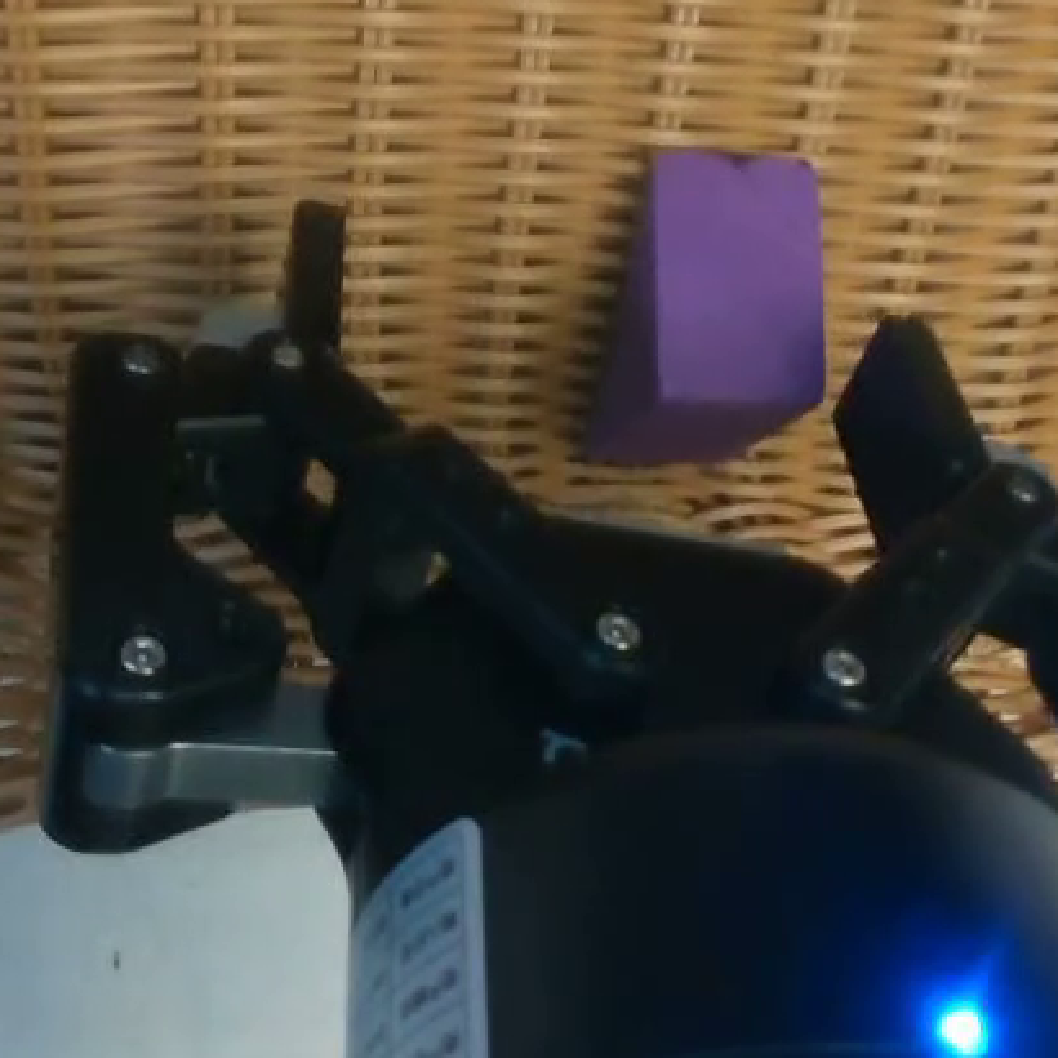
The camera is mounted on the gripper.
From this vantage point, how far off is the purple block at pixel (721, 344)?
0.253 meters
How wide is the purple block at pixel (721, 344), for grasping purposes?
0.032 meters
